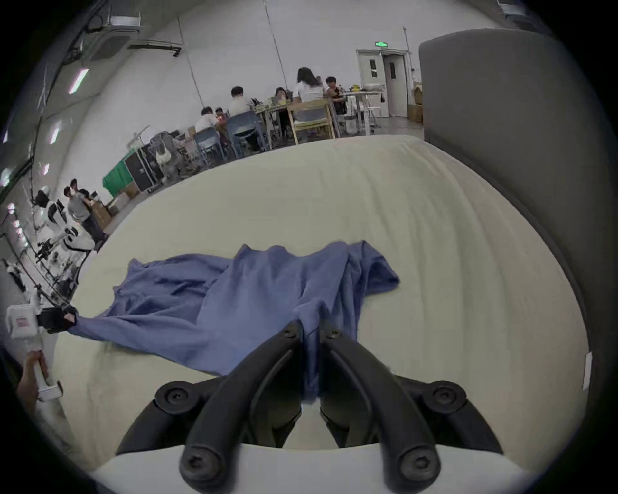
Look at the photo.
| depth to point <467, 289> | 189 millimetres. |
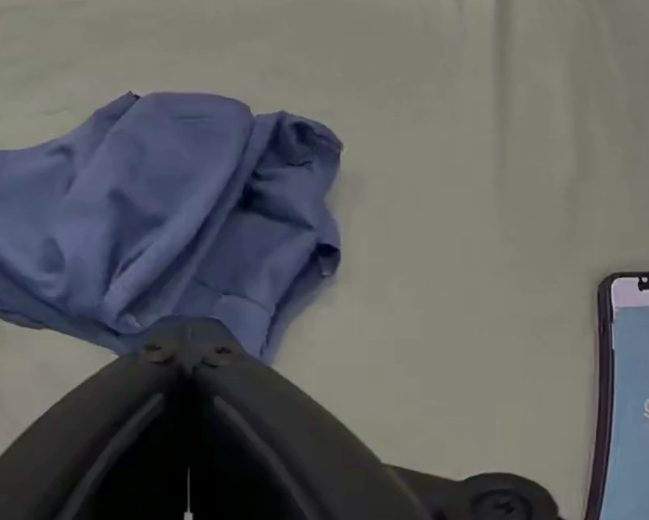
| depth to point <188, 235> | 215 millimetres. |
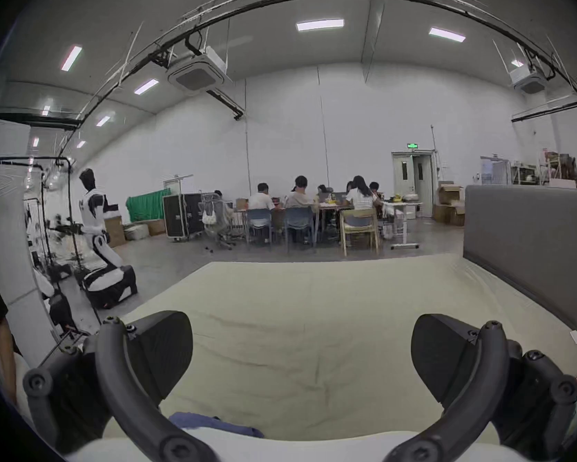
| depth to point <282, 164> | 5933 millimetres. |
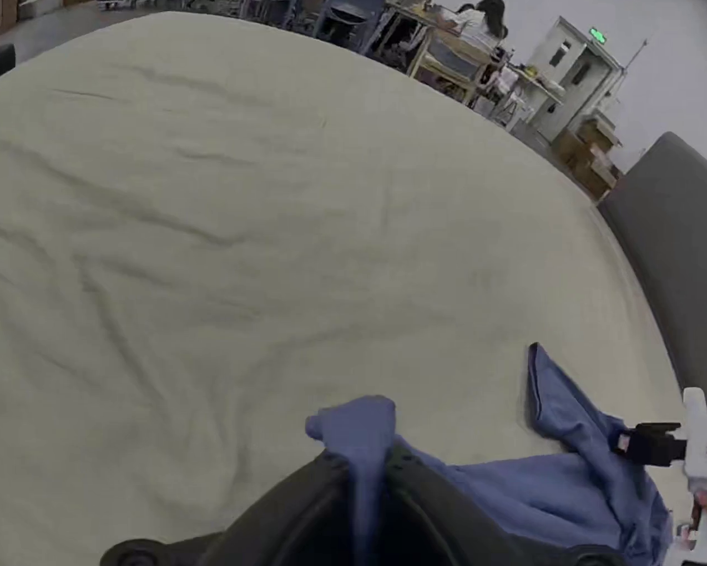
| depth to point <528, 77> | 2121 millimetres. |
